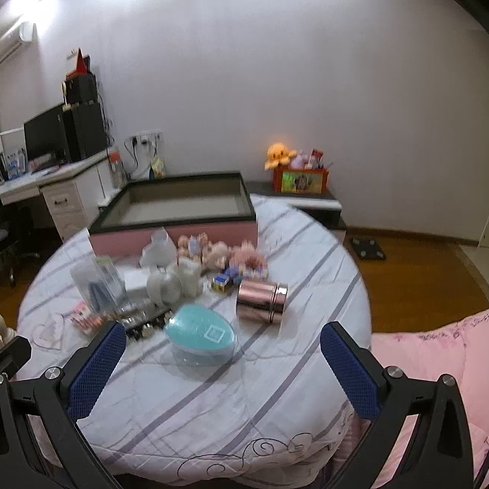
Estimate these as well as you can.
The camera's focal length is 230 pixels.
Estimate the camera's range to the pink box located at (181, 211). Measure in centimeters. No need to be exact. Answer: 49
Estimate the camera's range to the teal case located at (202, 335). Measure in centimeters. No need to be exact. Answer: 21
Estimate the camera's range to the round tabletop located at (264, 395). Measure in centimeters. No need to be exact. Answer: 19
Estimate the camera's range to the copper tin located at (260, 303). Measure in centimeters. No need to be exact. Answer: 24
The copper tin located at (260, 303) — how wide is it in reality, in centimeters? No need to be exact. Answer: 5
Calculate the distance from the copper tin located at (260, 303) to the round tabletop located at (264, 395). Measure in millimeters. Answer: 95
